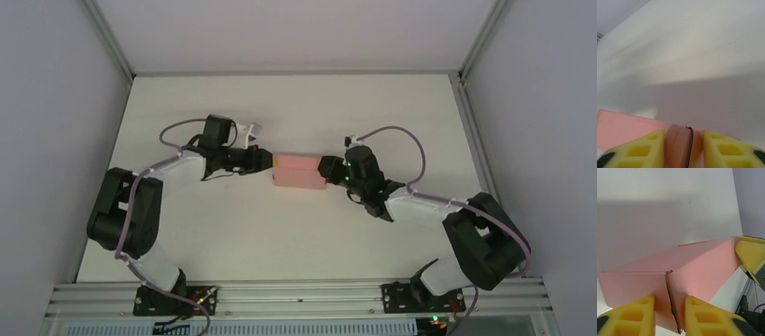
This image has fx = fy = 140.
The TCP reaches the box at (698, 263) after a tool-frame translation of 2.0 cm to the right, 1.8 cm up and 2.3 cm forward.
